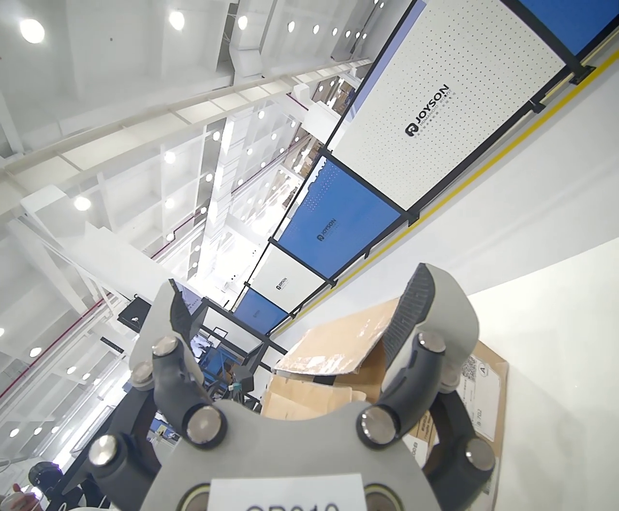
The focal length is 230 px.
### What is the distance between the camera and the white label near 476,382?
23.8 centimetres

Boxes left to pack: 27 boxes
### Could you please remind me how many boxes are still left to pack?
There are 27 boxes left to pack.

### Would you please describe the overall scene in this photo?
The photo shows a tilted view of a large, bright indoor space with a white ceiling and many round lights. A row of blue and white partition panels runs across the right side, and an open cardboard box sits on a pale surface behind a grey and black gripper. Some equipment is visible in the background on the left.

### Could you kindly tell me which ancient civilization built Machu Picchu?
The Inca civilization

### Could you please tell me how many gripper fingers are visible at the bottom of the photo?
There are two gripper fingers visible.

